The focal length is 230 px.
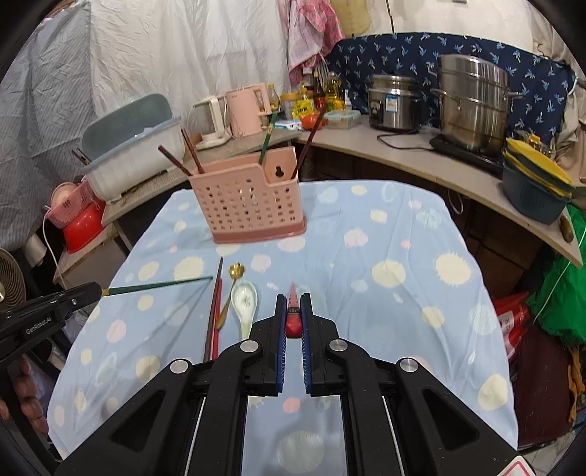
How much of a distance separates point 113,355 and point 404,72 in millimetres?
1477

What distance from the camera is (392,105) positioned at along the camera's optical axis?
0.737 m

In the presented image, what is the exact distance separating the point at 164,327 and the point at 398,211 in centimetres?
46.8

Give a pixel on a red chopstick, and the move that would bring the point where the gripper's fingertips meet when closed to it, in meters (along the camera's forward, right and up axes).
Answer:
[293, 311], offset (-0.016, -0.001, 0.003)

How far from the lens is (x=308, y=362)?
72 millimetres

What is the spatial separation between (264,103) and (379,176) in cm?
58.5

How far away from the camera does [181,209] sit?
55.7 cm

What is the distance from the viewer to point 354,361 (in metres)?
0.065

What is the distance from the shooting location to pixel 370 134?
823mm

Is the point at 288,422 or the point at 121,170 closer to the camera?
the point at 288,422

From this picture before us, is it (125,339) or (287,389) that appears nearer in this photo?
(287,389)

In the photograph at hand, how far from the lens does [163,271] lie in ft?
1.285

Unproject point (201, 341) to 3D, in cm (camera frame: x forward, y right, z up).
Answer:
(27.3, -12.8, -13.0)

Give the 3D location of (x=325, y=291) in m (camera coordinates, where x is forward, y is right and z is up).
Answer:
(0.309, 0.043, -0.062)

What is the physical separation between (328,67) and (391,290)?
1.505 meters

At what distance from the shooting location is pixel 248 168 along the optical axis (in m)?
0.332

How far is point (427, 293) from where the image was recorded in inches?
10.60

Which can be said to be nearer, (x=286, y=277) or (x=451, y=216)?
(x=286, y=277)
